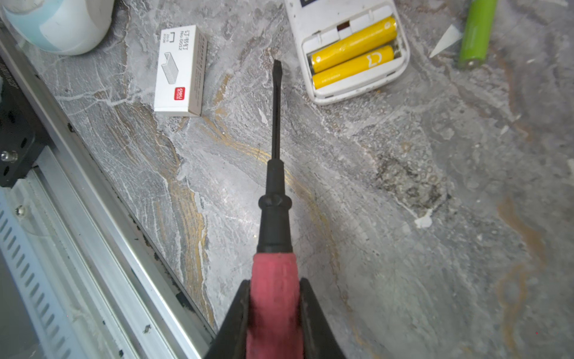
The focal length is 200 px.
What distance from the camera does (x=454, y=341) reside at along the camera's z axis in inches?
4.00

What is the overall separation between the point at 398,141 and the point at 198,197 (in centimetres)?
13.5

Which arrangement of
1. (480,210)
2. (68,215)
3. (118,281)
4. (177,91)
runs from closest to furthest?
1. (480,210)
2. (177,91)
3. (118,281)
4. (68,215)

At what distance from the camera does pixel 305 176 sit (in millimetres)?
127

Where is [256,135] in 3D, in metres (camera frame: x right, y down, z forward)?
(-0.011, -0.026, 0.138)

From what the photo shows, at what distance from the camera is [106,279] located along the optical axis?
16.9cm

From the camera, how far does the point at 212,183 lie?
146 millimetres

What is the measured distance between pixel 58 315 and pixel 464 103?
13.36 inches

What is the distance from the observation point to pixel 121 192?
169mm

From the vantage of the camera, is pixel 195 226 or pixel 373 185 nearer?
pixel 373 185

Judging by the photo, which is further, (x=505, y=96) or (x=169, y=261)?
(x=169, y=261)

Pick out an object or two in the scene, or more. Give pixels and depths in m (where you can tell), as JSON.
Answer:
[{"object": "white staple box", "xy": [181, 68], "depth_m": 0.140}, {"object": "white remote control", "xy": [357, 90], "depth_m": 0.115}, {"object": "red-handled screwdriver", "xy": [275, 202]}]

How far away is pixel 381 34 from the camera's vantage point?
4.15 inches

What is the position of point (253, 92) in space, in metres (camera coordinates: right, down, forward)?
(-0.014, -0.055, 0.141)

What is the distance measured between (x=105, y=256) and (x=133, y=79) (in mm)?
144

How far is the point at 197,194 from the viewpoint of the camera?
14.8 centimetres

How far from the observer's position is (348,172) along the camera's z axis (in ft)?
0.40

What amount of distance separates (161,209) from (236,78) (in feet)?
0.36
